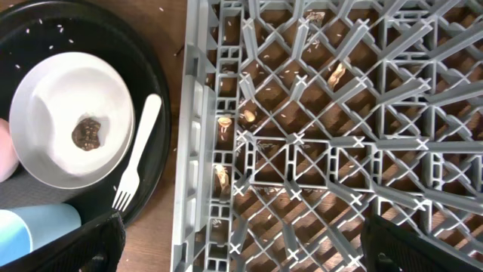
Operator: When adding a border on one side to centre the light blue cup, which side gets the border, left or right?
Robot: left
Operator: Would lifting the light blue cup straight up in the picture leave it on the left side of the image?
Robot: yes
